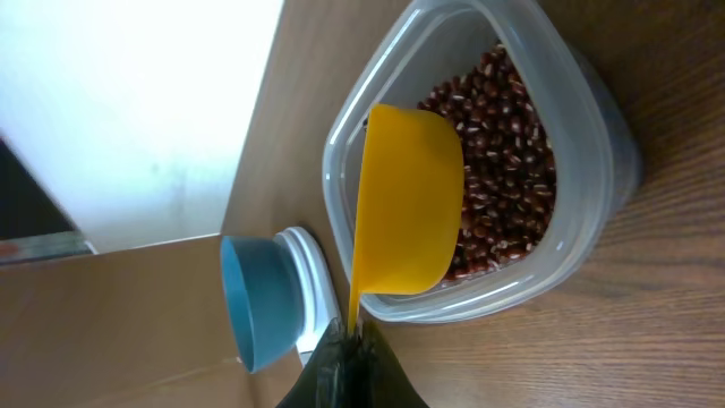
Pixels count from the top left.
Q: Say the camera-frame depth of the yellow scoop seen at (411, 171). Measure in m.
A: 0.099 meters
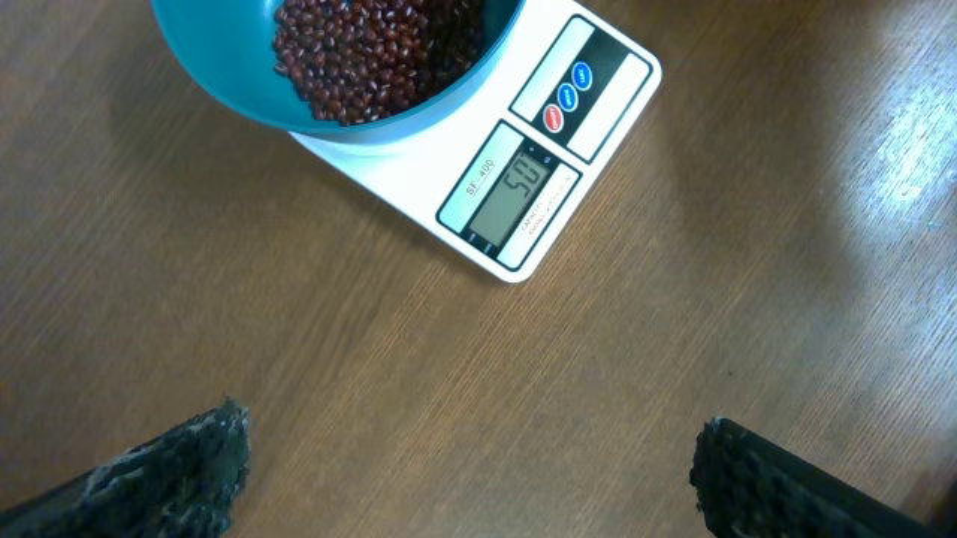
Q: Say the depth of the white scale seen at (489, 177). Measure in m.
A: 0.271 meters
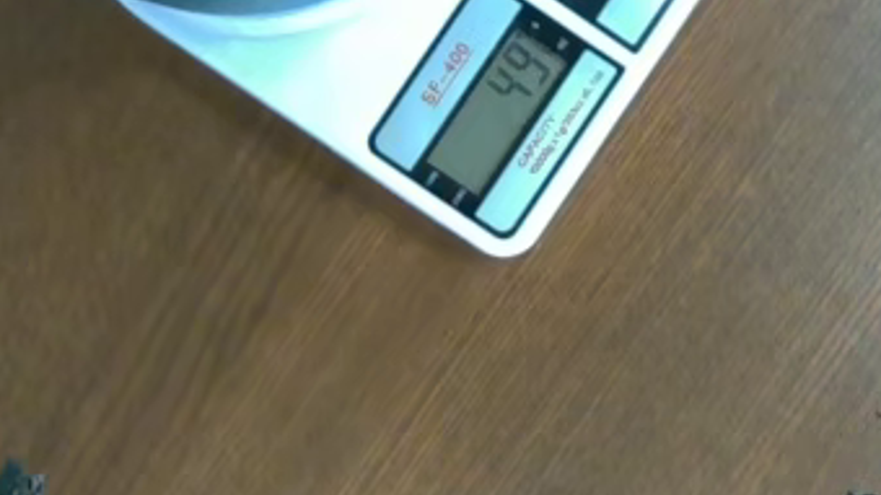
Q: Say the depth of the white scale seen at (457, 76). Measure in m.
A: 0.270 meters
